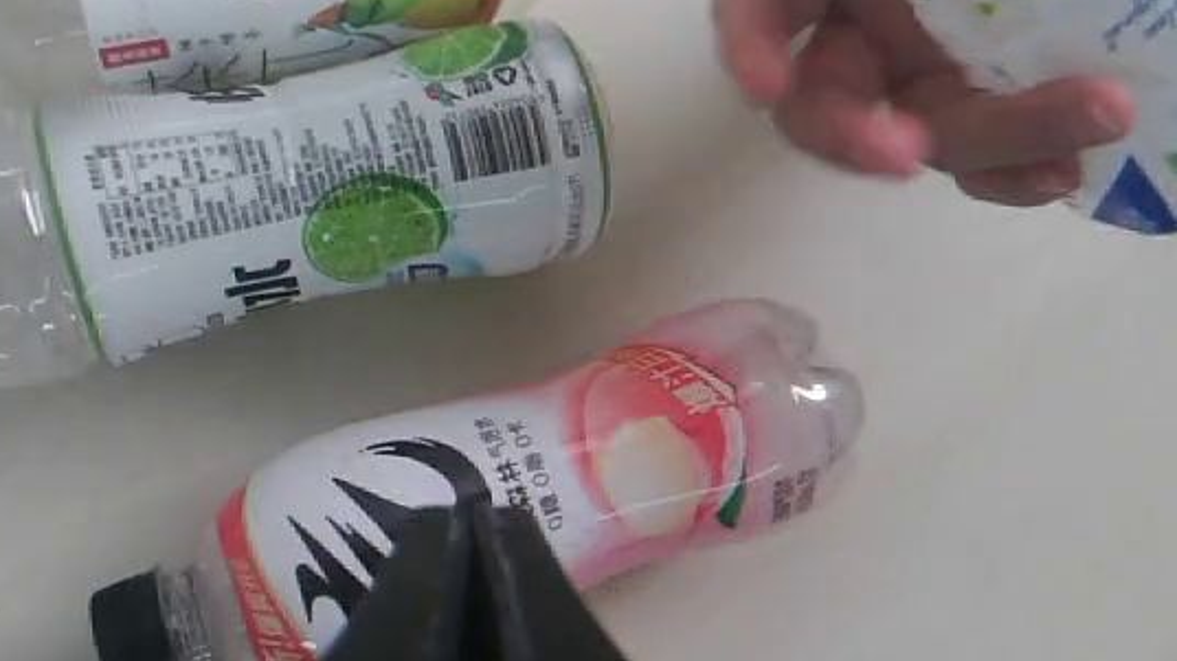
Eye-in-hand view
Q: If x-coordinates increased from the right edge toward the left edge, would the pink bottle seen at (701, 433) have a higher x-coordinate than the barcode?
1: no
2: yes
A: 1: no
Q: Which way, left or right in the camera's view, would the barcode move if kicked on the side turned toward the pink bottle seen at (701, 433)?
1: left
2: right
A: 1: left
